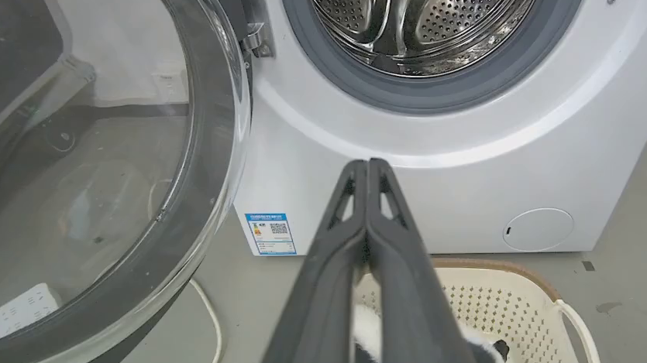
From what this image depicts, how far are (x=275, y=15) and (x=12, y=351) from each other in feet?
1.204

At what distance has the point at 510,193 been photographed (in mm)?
541

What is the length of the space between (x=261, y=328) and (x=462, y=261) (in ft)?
1.123

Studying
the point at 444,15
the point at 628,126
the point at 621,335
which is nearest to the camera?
the point at 628,126

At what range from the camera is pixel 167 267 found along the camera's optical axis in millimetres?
313

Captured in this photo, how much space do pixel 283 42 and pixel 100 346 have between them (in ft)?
1.122

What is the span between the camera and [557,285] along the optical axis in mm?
610

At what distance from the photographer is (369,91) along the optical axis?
484 mm

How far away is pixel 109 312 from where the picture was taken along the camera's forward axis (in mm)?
287

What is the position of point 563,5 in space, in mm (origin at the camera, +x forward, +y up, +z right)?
(370, 196, 265)

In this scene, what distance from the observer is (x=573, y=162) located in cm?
48.7

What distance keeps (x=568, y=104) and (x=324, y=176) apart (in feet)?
1.137

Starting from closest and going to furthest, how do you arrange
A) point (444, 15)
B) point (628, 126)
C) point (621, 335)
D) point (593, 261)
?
point (628, 126), point (621, 335), point (593, 261), point (444, 15)

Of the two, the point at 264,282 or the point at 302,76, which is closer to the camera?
the point at 302,76

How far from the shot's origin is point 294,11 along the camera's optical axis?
426 mm

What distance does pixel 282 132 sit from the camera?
519mm

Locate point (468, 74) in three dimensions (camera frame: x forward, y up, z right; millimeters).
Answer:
(464, 138, 187)

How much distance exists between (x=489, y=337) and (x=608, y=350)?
17.9 cm

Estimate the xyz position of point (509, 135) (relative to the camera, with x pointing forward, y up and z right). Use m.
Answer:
(0.488, 0.061, 0.254)

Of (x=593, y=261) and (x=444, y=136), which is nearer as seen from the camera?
(x=444, y=136)

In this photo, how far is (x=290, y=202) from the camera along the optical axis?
0.608 m

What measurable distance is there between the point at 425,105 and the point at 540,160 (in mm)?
182
